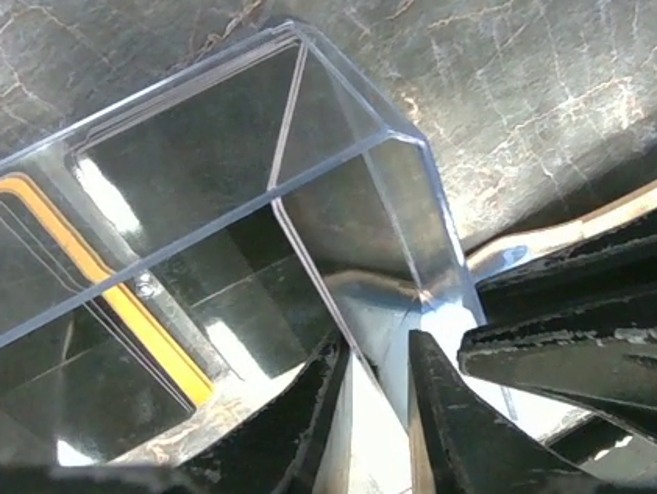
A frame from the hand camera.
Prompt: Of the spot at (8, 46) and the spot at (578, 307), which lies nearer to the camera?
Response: the spot at (578, 307)

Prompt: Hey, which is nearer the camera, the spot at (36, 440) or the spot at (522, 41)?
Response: the spot at (522, 41)

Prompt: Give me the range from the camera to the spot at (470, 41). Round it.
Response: roughly 7 in

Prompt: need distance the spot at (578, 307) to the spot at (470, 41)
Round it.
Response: roughly 3 in

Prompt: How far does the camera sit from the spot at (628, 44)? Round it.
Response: roughly 7 in

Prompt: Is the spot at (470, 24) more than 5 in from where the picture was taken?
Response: yes

